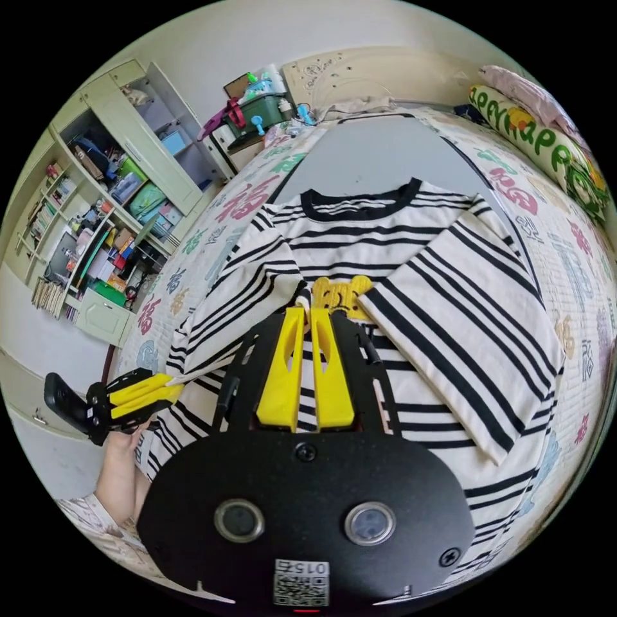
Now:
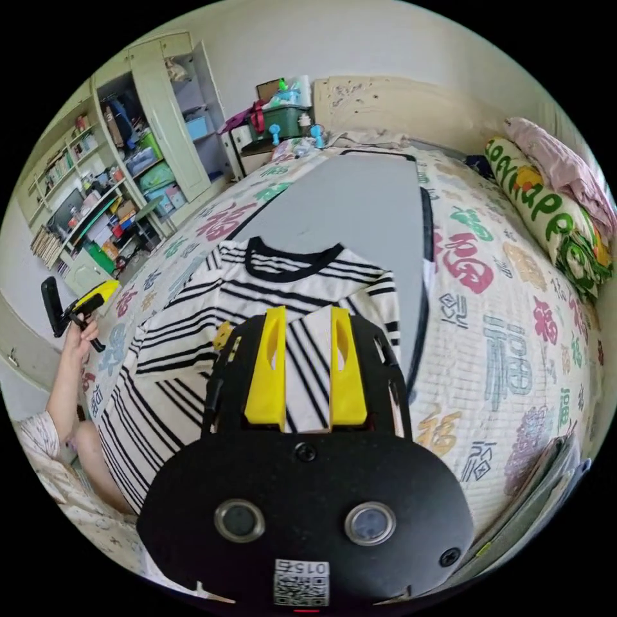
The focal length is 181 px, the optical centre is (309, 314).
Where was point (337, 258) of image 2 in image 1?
[421, 190]
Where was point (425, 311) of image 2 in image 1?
[515, 229]
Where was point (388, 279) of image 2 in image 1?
[482, 200]
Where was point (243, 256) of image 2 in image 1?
[301, 211]
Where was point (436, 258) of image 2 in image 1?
[493, 187]
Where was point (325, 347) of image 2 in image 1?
[468, 270]
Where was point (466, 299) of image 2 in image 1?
[531, 219]
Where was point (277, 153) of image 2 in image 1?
[269, 140]
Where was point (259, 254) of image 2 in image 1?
[323, 205]
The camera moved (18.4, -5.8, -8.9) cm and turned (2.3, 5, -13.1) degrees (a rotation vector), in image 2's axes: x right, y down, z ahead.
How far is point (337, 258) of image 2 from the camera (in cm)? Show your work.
Same point in image 1: (421, 190)
Lens distortion: too large to triangulate
Estimated depth ~ 38.9 cm
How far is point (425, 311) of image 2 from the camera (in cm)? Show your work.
Same point in image 1: (515, 229)
Lens distortion: too large to triangulate
Estimated depth ~ 31.4 cm
